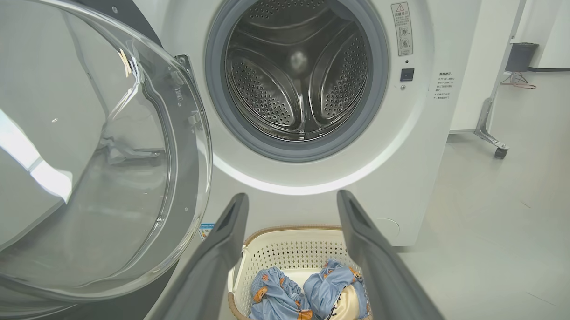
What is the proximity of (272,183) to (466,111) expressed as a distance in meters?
1.10

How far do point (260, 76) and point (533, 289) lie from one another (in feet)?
2.67

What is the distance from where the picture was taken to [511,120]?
136.2 centimetres

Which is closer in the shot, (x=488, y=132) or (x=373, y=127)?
(x=373, y=127)

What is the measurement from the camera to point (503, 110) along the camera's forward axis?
150.3cm

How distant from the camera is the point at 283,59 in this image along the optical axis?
453mm

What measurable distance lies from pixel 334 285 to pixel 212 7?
0.58 m

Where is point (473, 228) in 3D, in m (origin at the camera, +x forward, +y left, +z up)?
(0.687, -0.590, -0.215)

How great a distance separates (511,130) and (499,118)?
0.19 meters

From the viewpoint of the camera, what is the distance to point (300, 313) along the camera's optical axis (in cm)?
45.8

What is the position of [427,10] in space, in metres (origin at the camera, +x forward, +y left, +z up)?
(0.363, -0.227, 0.239)

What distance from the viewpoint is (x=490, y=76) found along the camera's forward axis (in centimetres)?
101.1

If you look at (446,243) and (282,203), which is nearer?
(282,203)

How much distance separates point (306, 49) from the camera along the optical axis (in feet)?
1.43

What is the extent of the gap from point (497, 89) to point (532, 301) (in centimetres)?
97.4

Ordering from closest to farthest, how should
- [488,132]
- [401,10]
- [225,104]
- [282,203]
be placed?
[401,10]
[225,104]
[282,203]
[488,132]

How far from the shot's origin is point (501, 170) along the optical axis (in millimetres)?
936

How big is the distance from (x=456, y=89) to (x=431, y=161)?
151mm

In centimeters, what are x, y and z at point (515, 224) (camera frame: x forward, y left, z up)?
(67.9, -73.2, -20.3)

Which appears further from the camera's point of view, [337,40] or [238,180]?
[238,180]

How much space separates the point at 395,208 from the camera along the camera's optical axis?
0.56 meters

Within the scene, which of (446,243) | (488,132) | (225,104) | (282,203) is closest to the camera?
(225,104)

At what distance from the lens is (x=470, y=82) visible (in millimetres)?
1025
